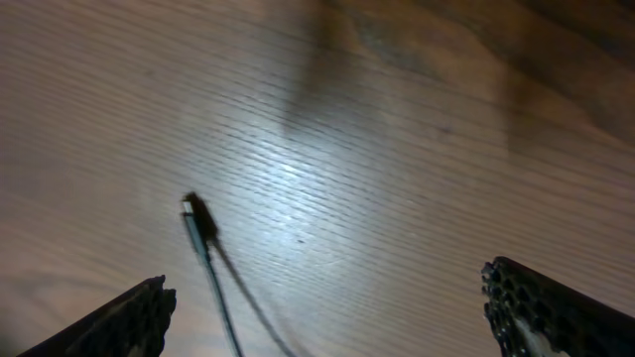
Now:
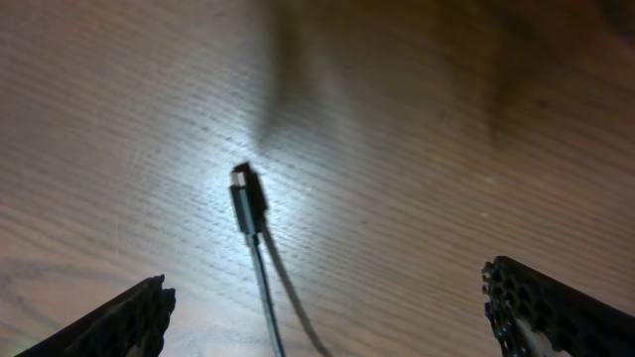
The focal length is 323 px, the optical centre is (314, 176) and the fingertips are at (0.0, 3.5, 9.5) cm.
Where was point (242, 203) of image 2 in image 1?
[190, 227]
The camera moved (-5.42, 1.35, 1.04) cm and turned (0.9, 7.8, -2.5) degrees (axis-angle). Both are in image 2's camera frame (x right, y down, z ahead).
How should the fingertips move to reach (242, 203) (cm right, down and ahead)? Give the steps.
In image 1: (190, 227)
Lens distortion: small
Without the rotation = (190, 227) rotated by (-0.9, -7.8, 2.5) degrees = (134, 229)
Shift in x = 134 - 242 = -108 px
Pixels from centre = 134 - 314 = -180 px
Depth = (focal length × move right - pixels from centre × move ahead) / shift = (323 × (-5.42) - (-180) × 1.04) / (-108) = (-1750.66 - (-187.2)) / (-108) = -1563.46 / (-108) = 14.5 cm
Right of the camera = (x - centre x) × depth / focal length = (242 - 314) × 14.5 / 323 = -3.2 cm
Down from the camera = (y - centre y) × depth / focal length = (203 - 176) × 14.5 / 323 = 1.2 cm
From the fingertips = (right, down, depth) - fingertips = (-3.2, 1.2, 14.5) - (0.0, 3.5, 9.5) = (-3.2, -2.3, 5.0) cm
Would closing now pinch that exact spot? no
